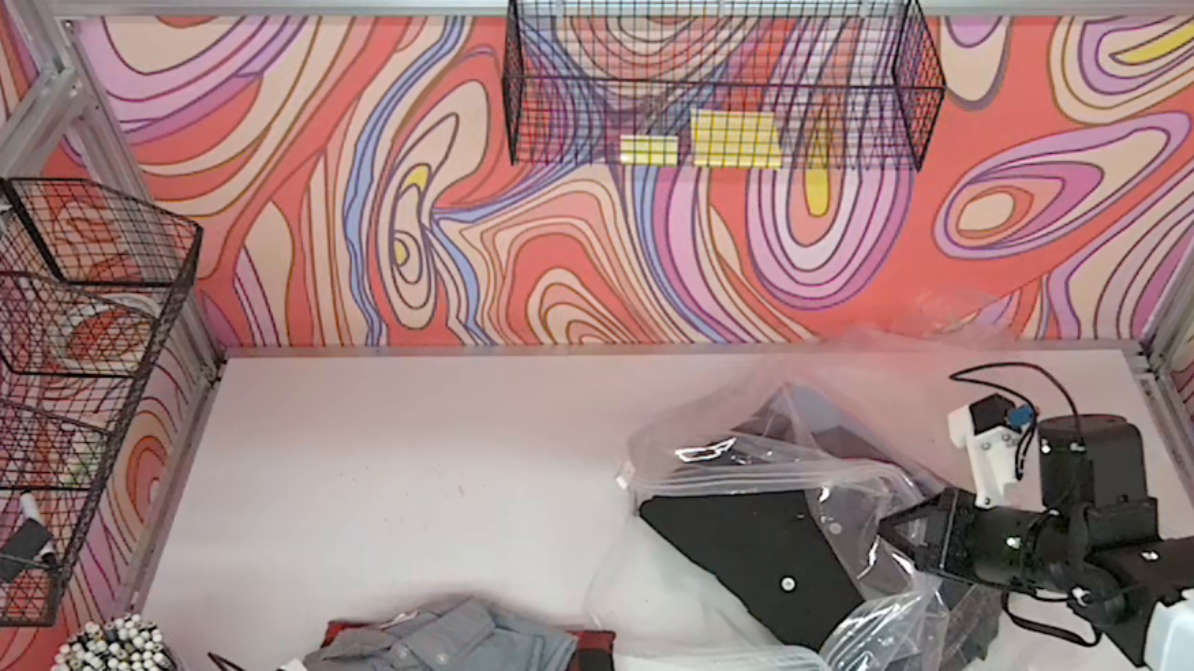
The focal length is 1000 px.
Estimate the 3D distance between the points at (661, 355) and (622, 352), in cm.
4.9
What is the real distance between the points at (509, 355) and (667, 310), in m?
0.21
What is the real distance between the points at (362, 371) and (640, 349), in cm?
35.4
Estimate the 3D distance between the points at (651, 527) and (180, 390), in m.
0.63
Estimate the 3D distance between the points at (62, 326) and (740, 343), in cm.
74.5
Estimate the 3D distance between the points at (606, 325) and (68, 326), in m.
0.59
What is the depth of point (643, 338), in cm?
126.8
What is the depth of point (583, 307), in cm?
122.8
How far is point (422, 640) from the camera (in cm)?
85.4
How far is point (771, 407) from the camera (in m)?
1.11
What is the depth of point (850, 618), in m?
0.78
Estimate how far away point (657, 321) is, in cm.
124.9
